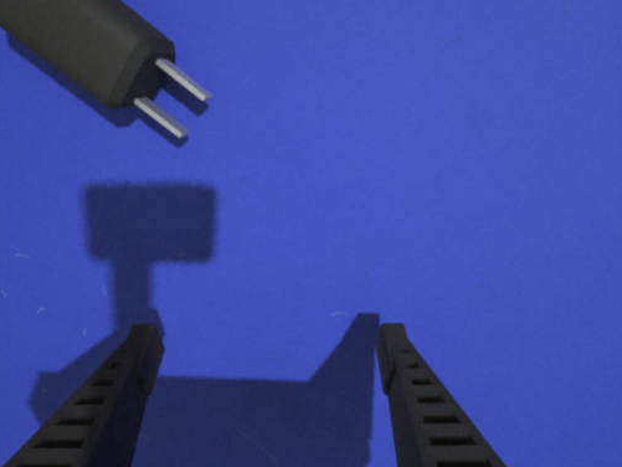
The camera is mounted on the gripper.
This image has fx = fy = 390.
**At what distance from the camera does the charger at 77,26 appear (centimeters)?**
9.4

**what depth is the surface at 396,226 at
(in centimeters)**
13.2

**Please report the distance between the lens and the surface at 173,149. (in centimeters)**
12.8

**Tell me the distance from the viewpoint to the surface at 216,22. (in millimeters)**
113

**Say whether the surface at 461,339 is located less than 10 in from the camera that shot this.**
yep

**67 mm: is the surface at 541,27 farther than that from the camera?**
yep

